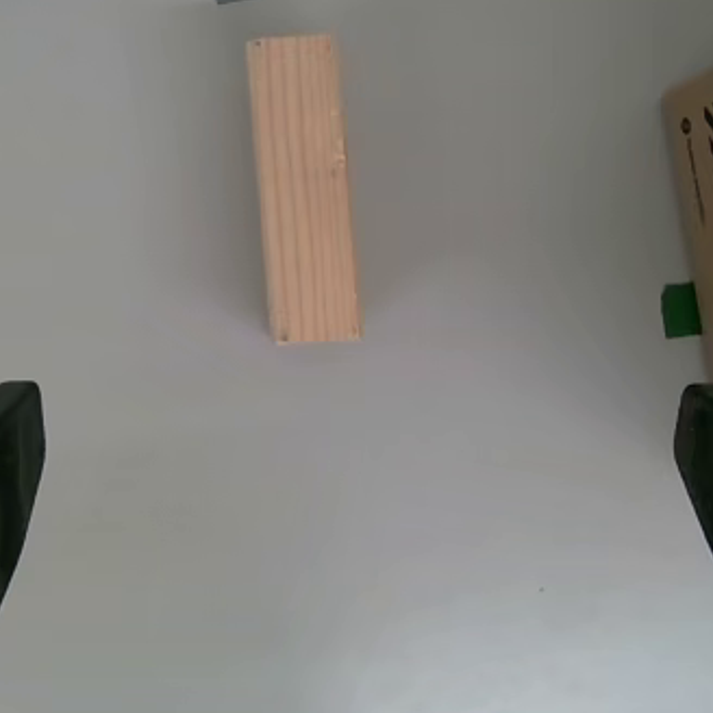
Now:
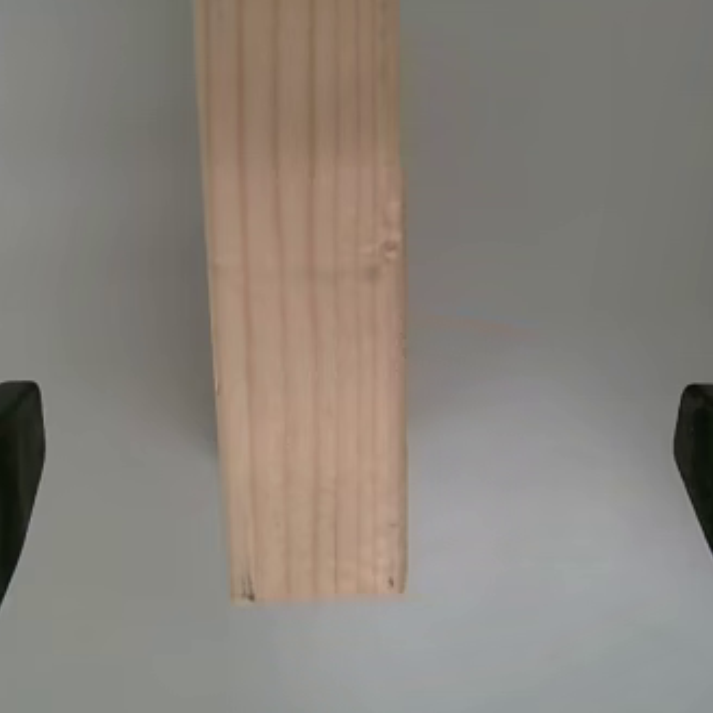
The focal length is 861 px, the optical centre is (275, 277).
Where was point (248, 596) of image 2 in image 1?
[283, 338]
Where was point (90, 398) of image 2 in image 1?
[192, 297]
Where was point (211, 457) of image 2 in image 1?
[260, 330]
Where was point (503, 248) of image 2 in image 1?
[414, 204]
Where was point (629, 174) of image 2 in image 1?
[477, 162]
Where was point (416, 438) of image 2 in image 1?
[376, 315]
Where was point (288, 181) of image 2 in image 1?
[292, 133]
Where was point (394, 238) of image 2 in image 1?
[342, 157]
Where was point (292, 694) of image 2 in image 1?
[314, 486]
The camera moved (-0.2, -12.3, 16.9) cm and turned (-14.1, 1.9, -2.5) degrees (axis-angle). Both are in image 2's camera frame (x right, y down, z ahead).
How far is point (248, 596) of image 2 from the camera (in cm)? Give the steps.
In image 1: (283, 338)
Lens distortion: small
Without the rotation = (283, 338) rotated by (14.1, -1.9, 2.5) degrees = (256, 124)
Parallax in y = 124 - 596 = -472 px
Pixels from centre = 124 - 277 = -153 px
Depth = (focal length * move down - pixels from centre * move ahead) / parallax = (861 * (-12.3) - (-153) * 16.9) / (-472) = (-10590.3 - (-2585.7)) / (-472) = -8004.6 / (-472) = 17.0 cm
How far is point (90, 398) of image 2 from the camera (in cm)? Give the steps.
In image 1: (192, 297)
Lens distortion: small
Without the rotation = (192, 297) rotated by (14.1, -1.9, 2.5) degrees = (164, 77)
Parallax in y = 77 - 398 = -321 px
Pixels from centre = 77 - 277 = -200 px
Depth = (focal length * move down - pixels from centre * move ahead) / parallax = (861 * (-12.3) - (-200) * 16.9) / (-321) = (-10590.3 - (-3380)) / (-321) = -7210.3 / (-321) = 22.5 cm
